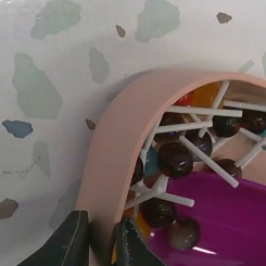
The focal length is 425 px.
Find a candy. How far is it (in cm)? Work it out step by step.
Pixel: (177, 160)
Edges: (158, 160), (193, 160)
Apparent size = 193 - 158 = 35 px
True size ~ 1.5 cm
Distance = focal length * true size / apparent size = 425 * 1.5 / 35 = 18.2 cm
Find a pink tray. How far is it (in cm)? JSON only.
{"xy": [116, 120], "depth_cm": 15.3}
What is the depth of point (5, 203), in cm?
16.1
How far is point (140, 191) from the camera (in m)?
0.18
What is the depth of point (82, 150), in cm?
17.0
